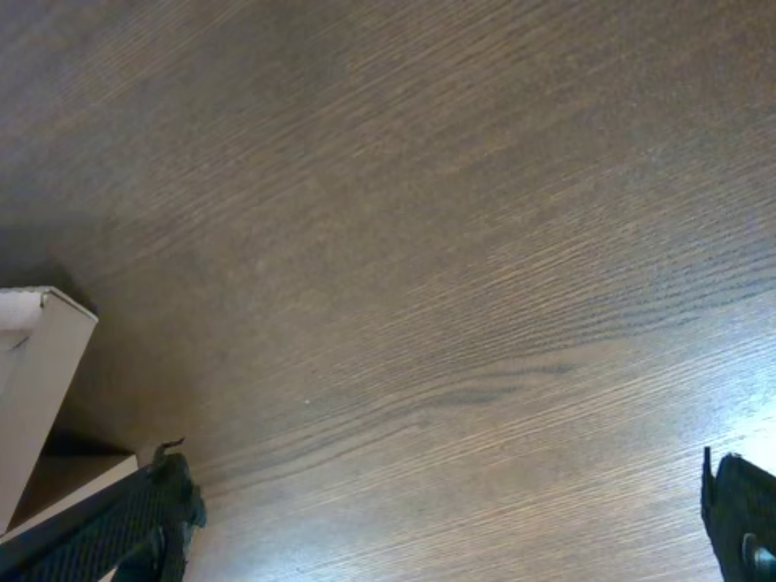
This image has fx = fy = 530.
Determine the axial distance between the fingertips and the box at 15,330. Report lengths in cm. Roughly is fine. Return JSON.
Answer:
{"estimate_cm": 23}
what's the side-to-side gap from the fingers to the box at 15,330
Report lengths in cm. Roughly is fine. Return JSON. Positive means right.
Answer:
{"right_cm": -29}
